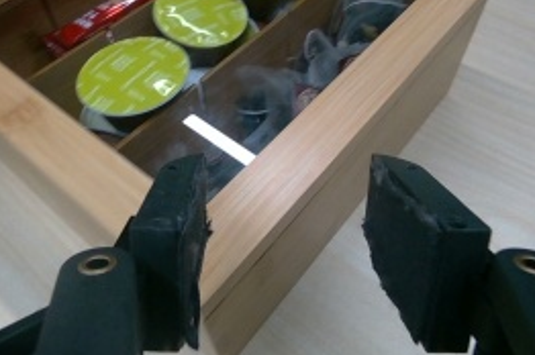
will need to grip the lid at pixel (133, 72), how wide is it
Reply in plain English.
About 5.1 cm.
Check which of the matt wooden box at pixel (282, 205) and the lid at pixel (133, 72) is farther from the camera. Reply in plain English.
The lid.
